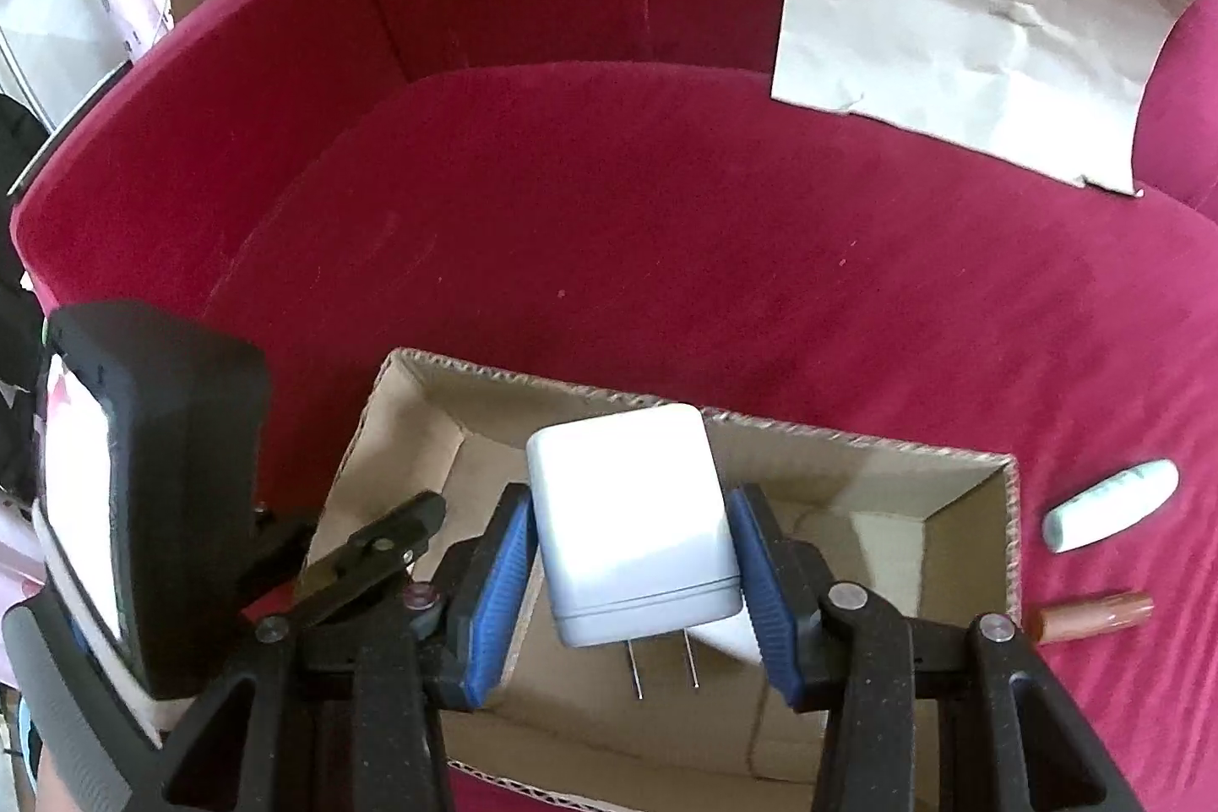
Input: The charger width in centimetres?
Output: 4.0
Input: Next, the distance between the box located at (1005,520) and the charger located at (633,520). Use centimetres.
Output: 11.0
